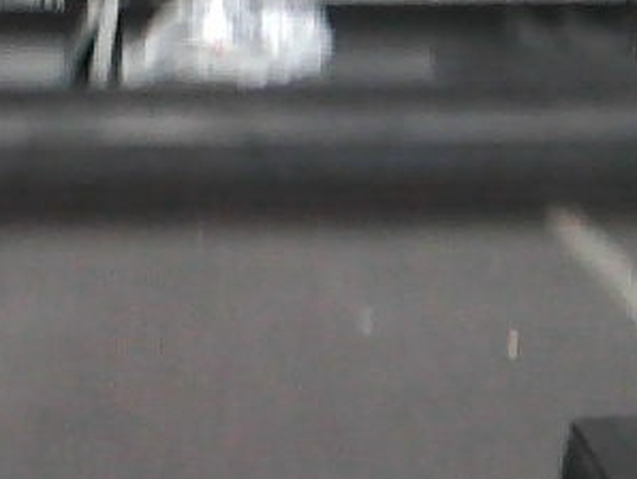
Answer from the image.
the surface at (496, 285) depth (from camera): 30.0 inches
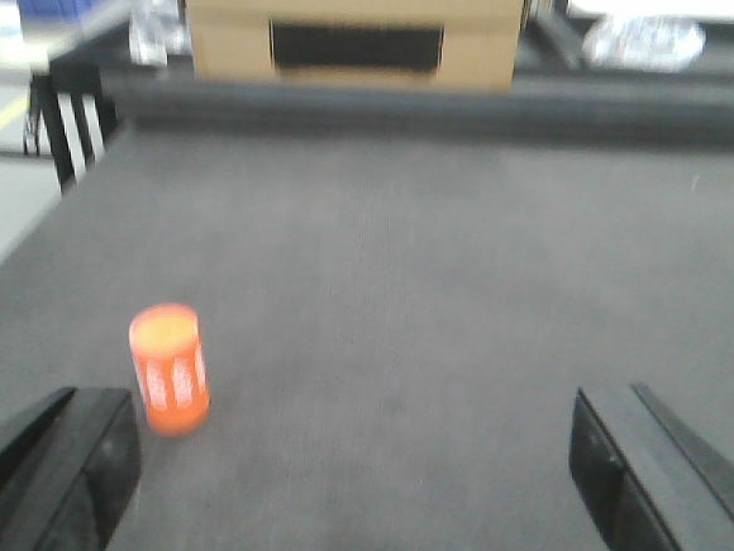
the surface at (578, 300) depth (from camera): 23.6 inches
